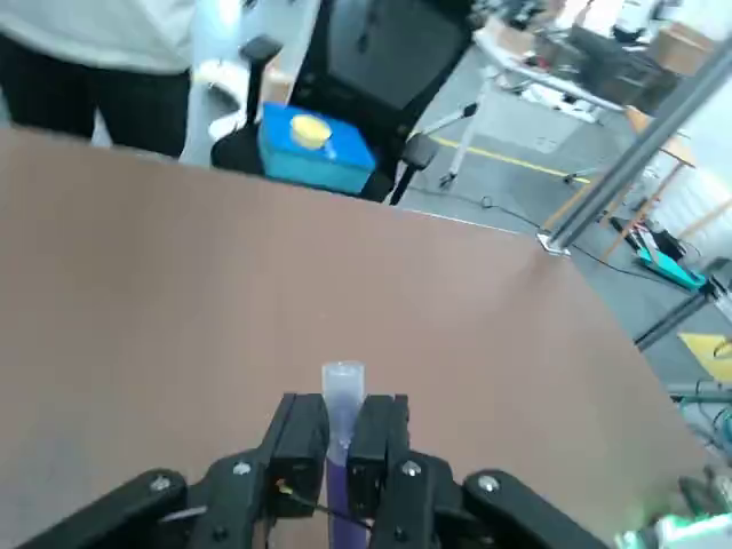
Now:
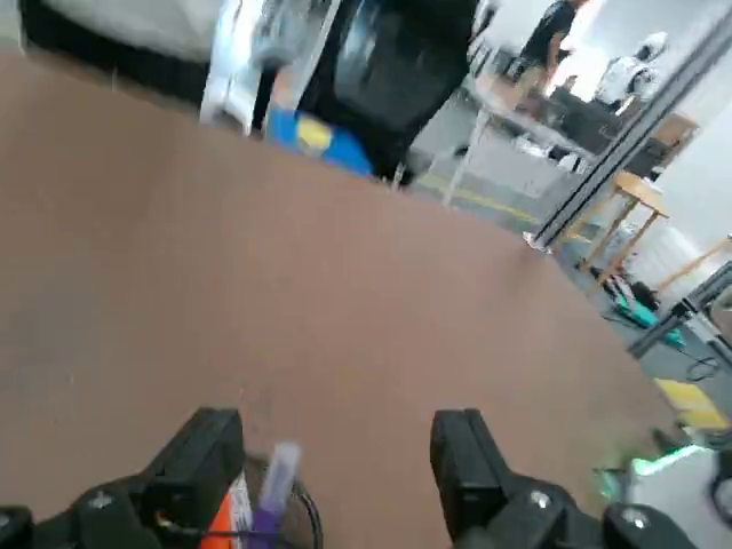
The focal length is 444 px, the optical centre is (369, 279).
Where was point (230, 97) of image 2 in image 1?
[222, 77]
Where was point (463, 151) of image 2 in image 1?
[472, 110]
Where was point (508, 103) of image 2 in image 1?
[517, 53]
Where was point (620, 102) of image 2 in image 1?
[643, 30]
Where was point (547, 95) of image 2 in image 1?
[559, 35]
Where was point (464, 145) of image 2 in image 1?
[473, 105]
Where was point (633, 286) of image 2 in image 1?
[656, 235]
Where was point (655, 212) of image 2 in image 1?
[681, 162]
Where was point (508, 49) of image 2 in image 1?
out of view
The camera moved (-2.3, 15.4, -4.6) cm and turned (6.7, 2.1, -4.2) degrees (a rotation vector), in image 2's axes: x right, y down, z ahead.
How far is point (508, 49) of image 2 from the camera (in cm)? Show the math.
In image 1: out of view, so can't triangulate
Estimated depth ≈ 255.7 cm
